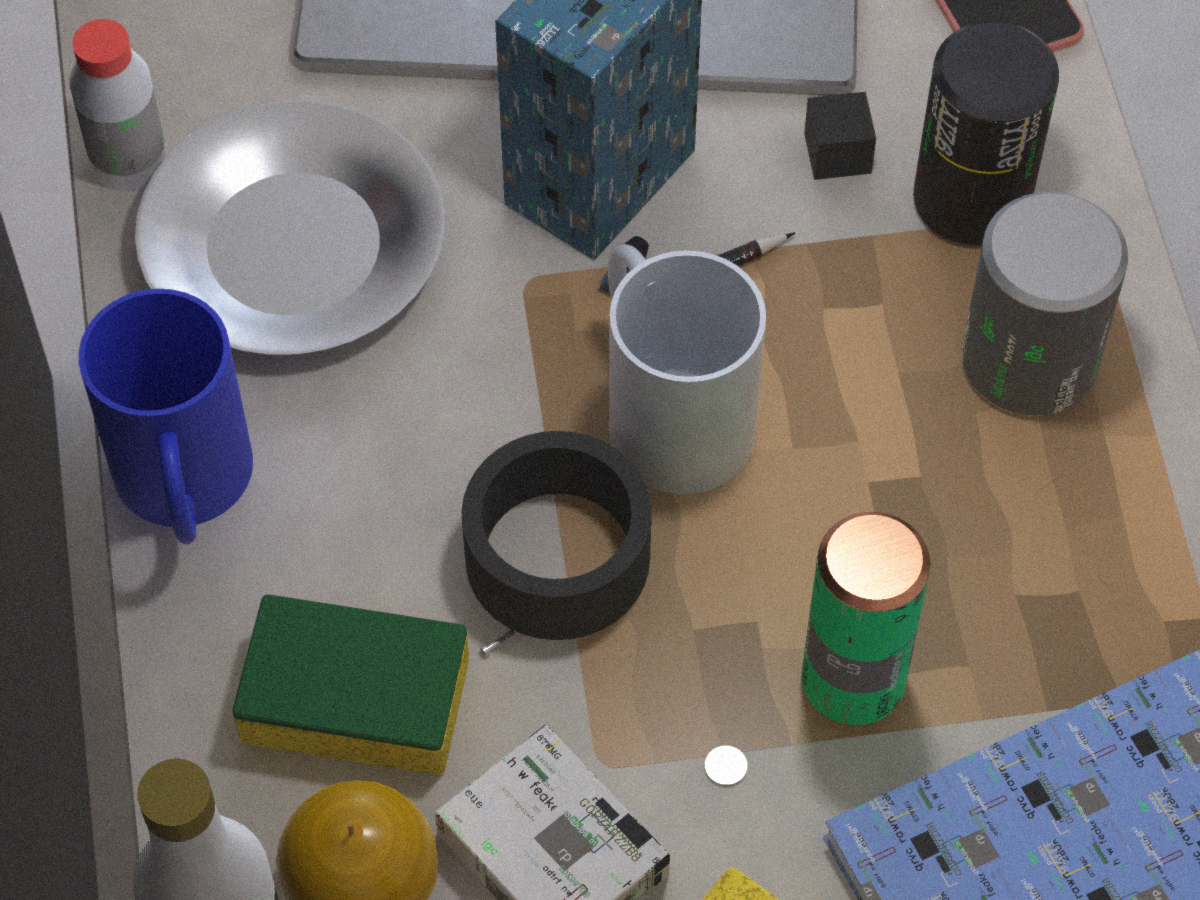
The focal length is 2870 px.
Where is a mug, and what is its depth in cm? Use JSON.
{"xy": [160, 371], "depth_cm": 150.7}
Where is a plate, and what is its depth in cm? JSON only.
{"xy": [293, 224], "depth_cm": 159.9}
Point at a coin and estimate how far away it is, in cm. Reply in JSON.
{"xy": [726, 765], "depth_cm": 143.5}
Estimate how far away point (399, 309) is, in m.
1.55
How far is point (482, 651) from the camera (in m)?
1.47
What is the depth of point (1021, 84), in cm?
150.0
